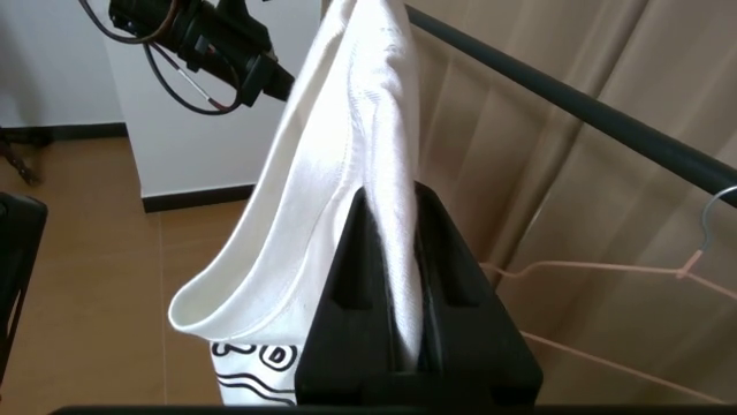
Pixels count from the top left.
The camera sees point (529, 20) at a depth of 576mm.
The distance between the lens and point (682, 45) is 407mm.
Measured from the camera, the farther of point (693, 121) and point (165, 385) is point (165, 385).
In this image, the depth of point (651, 47) is roughly 434mm.
